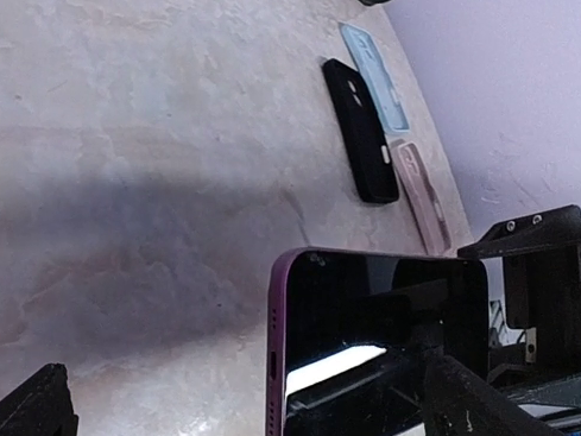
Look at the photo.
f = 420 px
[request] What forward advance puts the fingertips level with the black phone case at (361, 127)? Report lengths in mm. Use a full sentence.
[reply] Moving straight along its axis, the tool tip reaches the level of the black phone case at (361, 127) after 337 mm.
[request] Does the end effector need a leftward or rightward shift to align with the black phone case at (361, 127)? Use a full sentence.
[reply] Measured against the claw, the black phone case at (361, 127) lies right.
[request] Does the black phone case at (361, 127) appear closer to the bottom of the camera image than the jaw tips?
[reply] No.
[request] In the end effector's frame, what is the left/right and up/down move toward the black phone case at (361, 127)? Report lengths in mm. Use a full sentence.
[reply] Aligning the claw with the black phone case at (361, 127) in the end effector's frame takes 123 mm to the right and 47 mm down.
